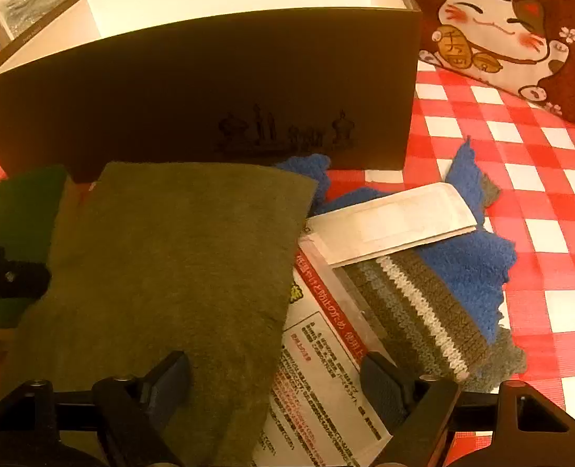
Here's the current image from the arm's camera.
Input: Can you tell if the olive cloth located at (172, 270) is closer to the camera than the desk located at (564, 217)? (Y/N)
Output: Y.
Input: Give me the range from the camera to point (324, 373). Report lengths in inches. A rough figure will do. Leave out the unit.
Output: 6
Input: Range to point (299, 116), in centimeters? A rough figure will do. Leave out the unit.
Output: 24
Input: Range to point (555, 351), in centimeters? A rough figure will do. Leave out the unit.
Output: 17
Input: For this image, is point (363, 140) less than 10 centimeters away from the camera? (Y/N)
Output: N.
